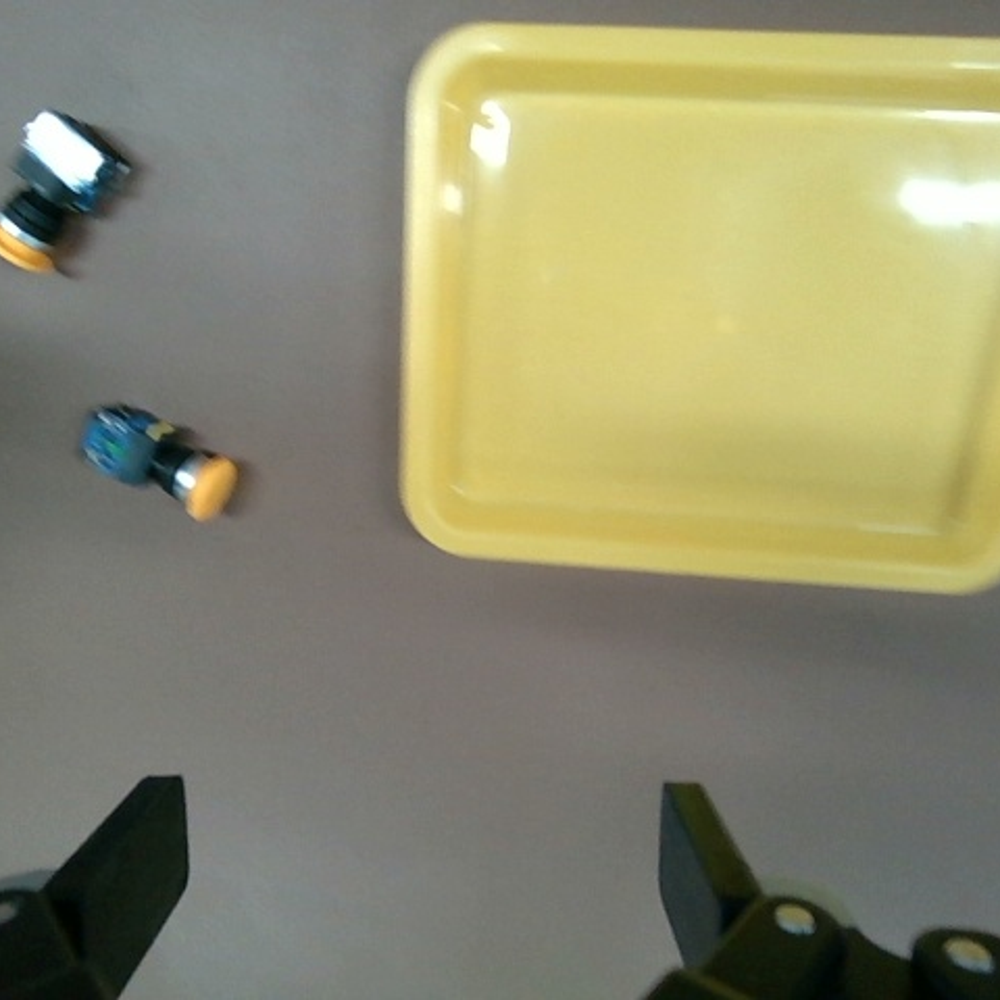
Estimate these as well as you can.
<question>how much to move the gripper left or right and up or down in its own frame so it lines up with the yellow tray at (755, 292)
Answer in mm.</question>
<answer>The gripper should go 155 millimetres to the right and 139 millimetres up.</answer>
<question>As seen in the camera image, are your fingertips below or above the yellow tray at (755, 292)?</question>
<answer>The fingertips appear below the yellow tray at (755, 292) in the camera image.</answer>
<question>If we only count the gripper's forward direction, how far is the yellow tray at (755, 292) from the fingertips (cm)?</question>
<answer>27 centimetres ahead.</answer>
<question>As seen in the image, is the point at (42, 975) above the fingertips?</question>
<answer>No.</answer>
